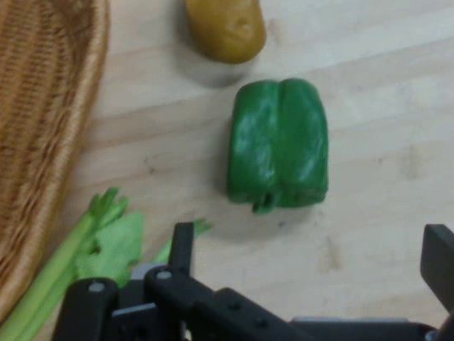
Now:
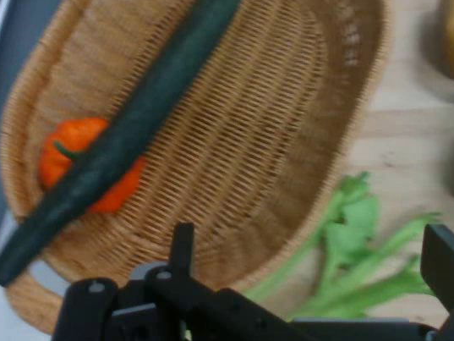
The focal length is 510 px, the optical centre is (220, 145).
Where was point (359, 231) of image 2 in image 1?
[119, 256]
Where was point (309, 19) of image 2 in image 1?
[45, 10]
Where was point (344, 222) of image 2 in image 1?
[99, 250]
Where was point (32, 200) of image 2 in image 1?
out of view
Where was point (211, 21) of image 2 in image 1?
out of view
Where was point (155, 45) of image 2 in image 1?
out of view
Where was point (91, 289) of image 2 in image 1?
on the gripper
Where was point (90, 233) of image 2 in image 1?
out of view
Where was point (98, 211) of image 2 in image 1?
out of view
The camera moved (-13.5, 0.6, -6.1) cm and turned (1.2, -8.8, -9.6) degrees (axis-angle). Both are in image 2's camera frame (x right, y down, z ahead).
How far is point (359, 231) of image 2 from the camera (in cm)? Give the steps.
Same point in image 1: (119, 256)
Lens distortion: small
Without the rotation = (119, 256) rotated by (-1.2, 8.8, 9.6) degrees = (180, 253)
Parallax in x = 180 − 359 = -179 px
Pixels from centre = 180 − 220 = -40 px
Depth = (focal length × move right − pixels from centre × move ahead) ÷ parallax = (510 × (-13.5) − (-40) × (-6.1)) ÷ (-179) = (-6885 − 244) ÷ (-179) = -7129 ÷ (-179) = 39.8 cm
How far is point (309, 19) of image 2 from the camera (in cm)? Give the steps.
Same point in image 1: (45, 10)
Lens distortion: small
Without the rotation = (45, 10) rotated by (-1.2, 8.8, 9.6) degrees = (152, 6)
Parallax in x = 152 − 309 = -157 px
Pixels from centre = 152 − 220 = -68 px
Depth = (focal length × move right − pixels from centre × move ahead) ÷ parallax = (510 × (-13.5) − (-68) × (-6.1)) ÷ (-157) = (-6885 − 414.8) ÷ (-157) = -7299.8 ÷ (-157) = 46.5 cm
